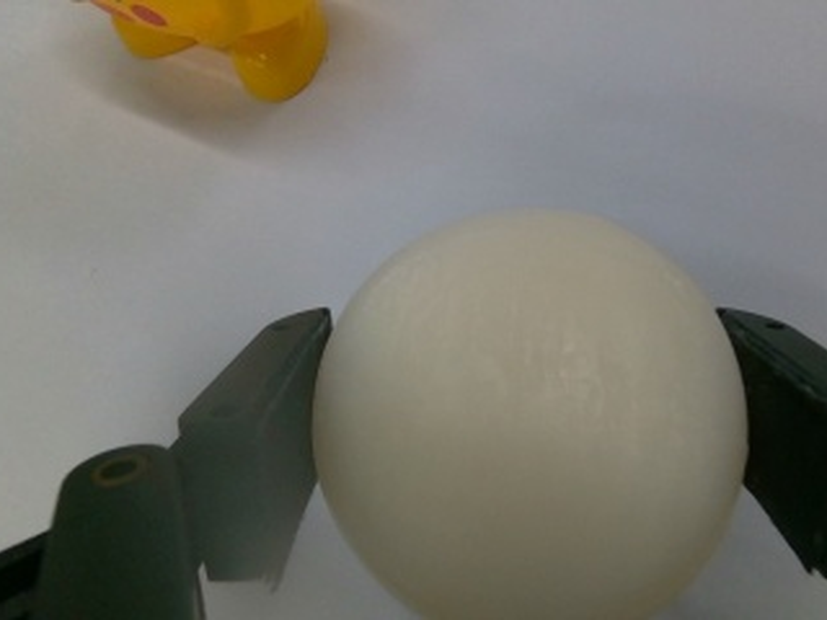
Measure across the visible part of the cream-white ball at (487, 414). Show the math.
True span ≈ 6.1 cm
Endpoints: (316, 414), (743, 414)
Apparent span = 743 - 316 = 427 px
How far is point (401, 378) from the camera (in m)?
0.075
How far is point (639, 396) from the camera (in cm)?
7.2
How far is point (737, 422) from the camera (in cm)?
8.0
